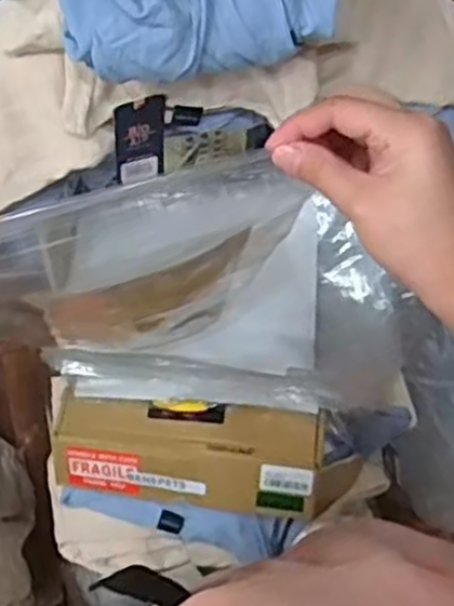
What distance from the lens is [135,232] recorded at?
87.3 centimetres

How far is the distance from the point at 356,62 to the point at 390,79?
1.44 inches

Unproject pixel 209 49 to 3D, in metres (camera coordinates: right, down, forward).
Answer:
(-0.013, -0.186, 0.577)

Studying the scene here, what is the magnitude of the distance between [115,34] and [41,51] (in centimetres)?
10.0

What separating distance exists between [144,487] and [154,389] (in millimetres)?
105

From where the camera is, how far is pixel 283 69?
0.651 metres

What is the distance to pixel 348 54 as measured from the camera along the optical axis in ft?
2.328

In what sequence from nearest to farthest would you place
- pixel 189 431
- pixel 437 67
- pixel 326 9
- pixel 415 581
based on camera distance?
pixel 415 581
pixel 326 9
pixel 437 67
pixel 189 431

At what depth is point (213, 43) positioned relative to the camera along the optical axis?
57.5 centimetres

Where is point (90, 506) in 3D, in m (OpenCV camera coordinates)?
(-0.151, 0.222, 0.891)

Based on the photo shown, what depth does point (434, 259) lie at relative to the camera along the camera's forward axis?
0.368 m

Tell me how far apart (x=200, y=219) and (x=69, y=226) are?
0.469ft

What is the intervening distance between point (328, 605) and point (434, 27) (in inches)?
21.19

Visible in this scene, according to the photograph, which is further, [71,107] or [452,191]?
[71,107]

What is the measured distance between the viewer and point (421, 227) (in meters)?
0.365

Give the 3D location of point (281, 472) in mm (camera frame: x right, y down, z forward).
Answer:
(53, 166, 807)

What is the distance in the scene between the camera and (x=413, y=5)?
0.701 metres

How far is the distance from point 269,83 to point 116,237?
28.9 centimetres

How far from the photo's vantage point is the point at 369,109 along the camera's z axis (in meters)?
0.368

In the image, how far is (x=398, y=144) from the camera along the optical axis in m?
0.366

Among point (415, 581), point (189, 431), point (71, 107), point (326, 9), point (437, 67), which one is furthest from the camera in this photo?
point (189, 431)

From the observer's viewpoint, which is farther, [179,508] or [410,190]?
[179,508]

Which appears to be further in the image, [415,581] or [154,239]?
[154,239]
